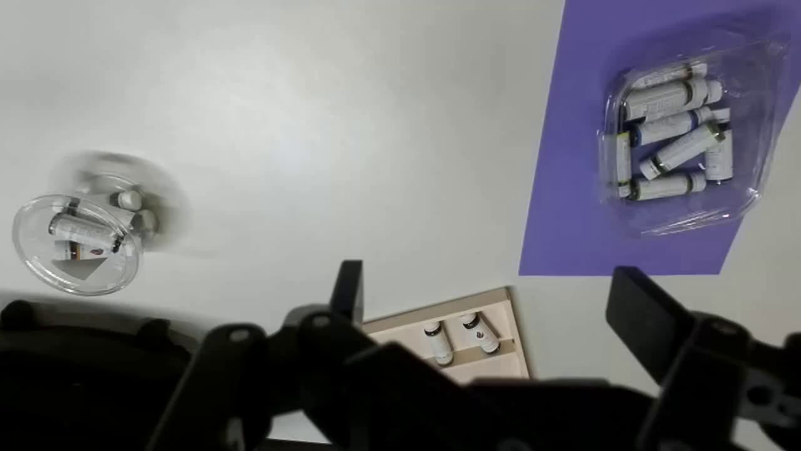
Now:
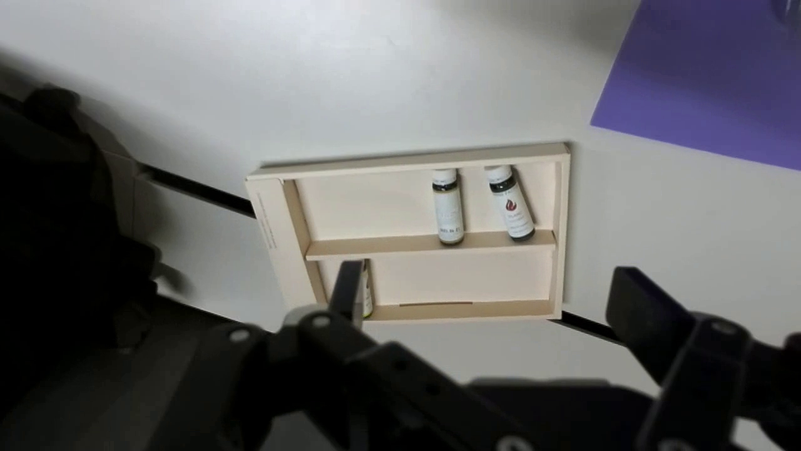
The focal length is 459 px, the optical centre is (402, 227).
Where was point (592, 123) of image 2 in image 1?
[520, 274]
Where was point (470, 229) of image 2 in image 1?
[457, 349]
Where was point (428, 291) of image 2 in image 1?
hidden
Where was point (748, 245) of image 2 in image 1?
hidden
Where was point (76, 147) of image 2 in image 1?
[177, 359]
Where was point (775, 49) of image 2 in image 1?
[618, 218]
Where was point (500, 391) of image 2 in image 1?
on the gripper
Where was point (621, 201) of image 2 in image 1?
[553, 313]
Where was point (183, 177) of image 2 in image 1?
hidden
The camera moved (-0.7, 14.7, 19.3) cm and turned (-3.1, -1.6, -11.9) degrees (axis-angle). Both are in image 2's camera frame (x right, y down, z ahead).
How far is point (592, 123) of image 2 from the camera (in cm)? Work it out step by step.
Same point in image 1: (520, 274)
Lens distortion: small
Corrected for the turn = (520, 274) rotated by (3.1, 1.6, 11.9) degrees = (523, 274)
Parallax in y = 274 - 123 = 151 px
Pixels from centre = 274 - 227 = 47 px
Depth = (focal length × move down - pixels from centre × move ahead) / parallax = (459 × 14.7 - 47 × 19.3) / 151 = (6747.3 - 907.1) / 151 = 5840.2 / 151 = 38.7 cm
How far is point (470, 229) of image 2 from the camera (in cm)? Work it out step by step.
Same point in image 1: (457, 349)
Lens distortion: small
Corrected for the turn = (457, 349) rotated by (3.1, 1.6, 11.9) degrees = (446, 333)
Parallax in y = 333 - 229 = 104 px
Pixels from centre = 333 - 227 = 106 px
Depth = (focal length × move down - pixels from centre × move ahead) / parallax = (459 × 14.7 - 106 × 19.3) / 104 = (6747.3 - 2045.8) / 104 = 4701.5 / 104 = 45.2 cm
